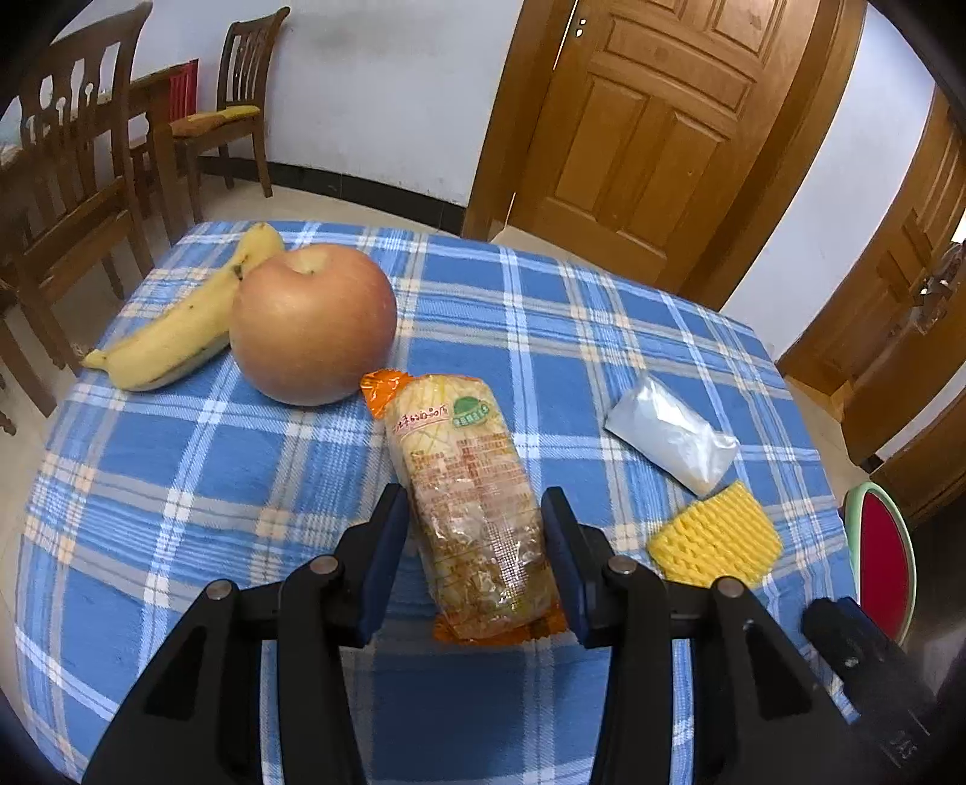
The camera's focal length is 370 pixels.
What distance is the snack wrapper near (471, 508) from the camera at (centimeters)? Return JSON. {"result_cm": 10.7}
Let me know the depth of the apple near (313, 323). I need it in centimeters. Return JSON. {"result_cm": 11.7}
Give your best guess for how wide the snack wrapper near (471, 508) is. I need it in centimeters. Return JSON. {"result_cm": 3.8}
